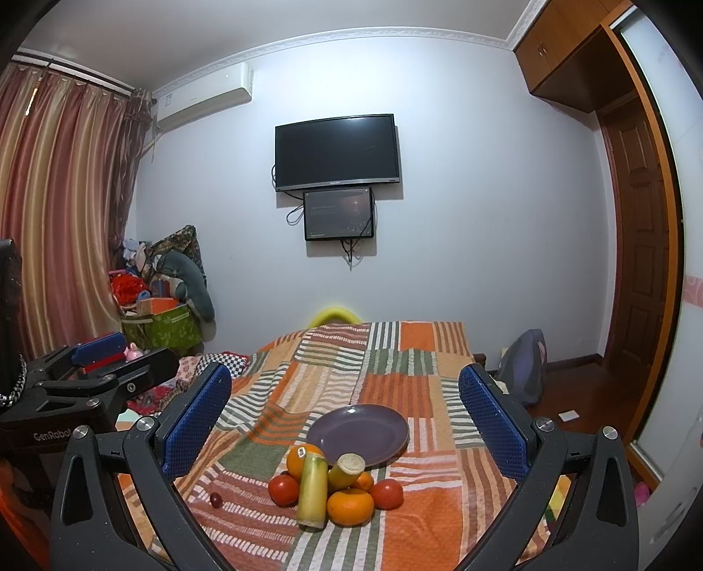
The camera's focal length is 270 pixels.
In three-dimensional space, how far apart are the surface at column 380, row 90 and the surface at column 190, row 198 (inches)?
About 59.2 in.
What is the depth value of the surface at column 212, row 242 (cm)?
Estimated at 168.7 cm.
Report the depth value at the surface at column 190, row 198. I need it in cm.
Estimated at 165.9 cm.
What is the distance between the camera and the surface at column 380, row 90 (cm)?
The camera is 137.3 cm from the surface at column 380, row 90.
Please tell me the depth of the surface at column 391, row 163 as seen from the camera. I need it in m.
About 1.398 m.
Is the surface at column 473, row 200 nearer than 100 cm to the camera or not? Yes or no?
No
